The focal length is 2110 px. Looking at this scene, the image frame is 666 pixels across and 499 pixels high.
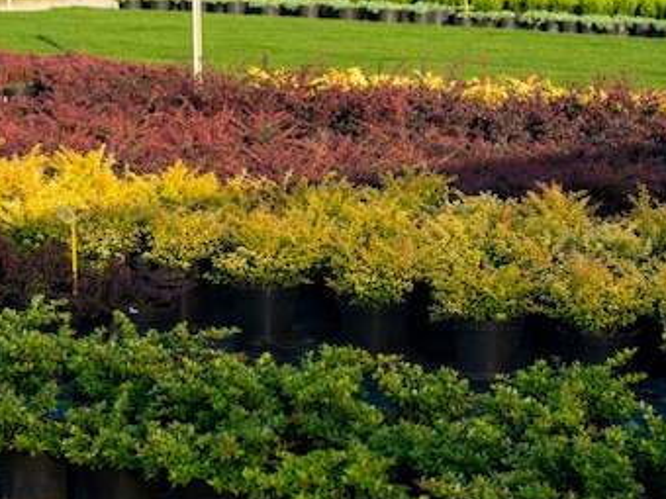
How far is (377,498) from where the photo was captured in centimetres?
730

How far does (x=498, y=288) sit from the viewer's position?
34.8 ft

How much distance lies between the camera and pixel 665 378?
35.3ft

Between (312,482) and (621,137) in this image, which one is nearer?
(312,482)

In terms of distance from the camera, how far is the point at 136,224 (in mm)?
12318

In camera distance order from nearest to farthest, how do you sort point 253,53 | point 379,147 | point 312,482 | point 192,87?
point 312,482 → point 379,147 → point 192,87 → point 253,53

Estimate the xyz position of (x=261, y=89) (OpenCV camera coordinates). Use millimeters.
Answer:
(-618, -1389, 18264)

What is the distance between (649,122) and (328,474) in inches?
397

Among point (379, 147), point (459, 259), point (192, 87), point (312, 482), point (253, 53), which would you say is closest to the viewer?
point (312, 482)

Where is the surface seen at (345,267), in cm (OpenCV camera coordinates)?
(7, 9, 1117)

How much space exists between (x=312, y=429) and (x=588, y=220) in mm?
4733

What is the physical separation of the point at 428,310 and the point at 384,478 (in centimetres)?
386

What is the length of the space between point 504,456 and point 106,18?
2492 centimetres

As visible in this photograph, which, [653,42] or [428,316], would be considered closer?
[428,316]

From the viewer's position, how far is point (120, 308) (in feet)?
35.7

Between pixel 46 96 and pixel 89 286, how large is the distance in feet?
26.3

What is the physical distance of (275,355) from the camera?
36.7ft

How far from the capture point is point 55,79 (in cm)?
2026

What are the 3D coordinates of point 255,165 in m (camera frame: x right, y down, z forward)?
(-0.54, -0.59, 14.70)

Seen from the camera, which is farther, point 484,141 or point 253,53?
point 253,53

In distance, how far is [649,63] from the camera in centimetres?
2556

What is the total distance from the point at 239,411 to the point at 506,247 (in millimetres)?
3601

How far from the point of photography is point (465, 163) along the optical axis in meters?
15.3
